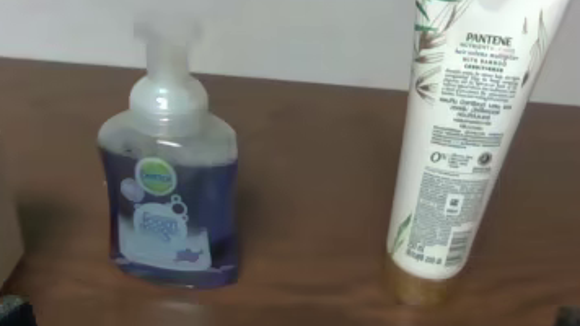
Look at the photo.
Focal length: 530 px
- the spot at pixel (0, 312) distance from viewpoint: 8.6 centimetres
- the spot at pixel (540, 38) distance from viewpoint: 25.0 centimetres
- the spot at pixel (26, 160) distance from viewpoint: 42.9 centimetres
- the spot at pixel (414, 294) distance from viewpoint: 33.1 centimetres
- the spot at pixel (362, 64) distance from viewpoint: 59.7 centimetres
- the spot at pixel (158, 266) distance from viewpoint: 32.2 centimetres
